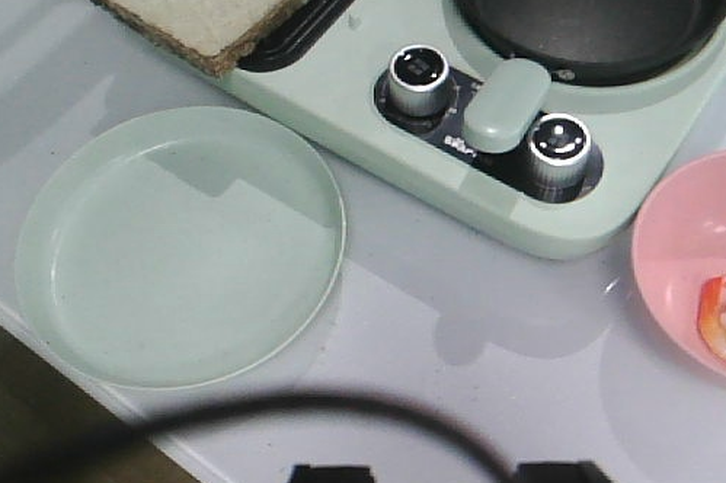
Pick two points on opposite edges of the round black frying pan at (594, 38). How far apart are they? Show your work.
True span ~ 12.2 cm
Edges: (482, 38), (709, 38)
Span in pixels = 709 - 482 = 227 px
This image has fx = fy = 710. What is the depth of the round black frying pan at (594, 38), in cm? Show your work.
Distance = focal length * true span / span in pixels = 710 * 12.2 / 227 = 38.2 cm
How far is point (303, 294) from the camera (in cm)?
40.6
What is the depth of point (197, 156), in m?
0.449
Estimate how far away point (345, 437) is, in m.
0.381
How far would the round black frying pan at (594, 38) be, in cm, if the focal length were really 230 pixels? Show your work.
Distance = focal length * true span / span in pixels = 230 * 12.2 / 227 = 12.4 cm
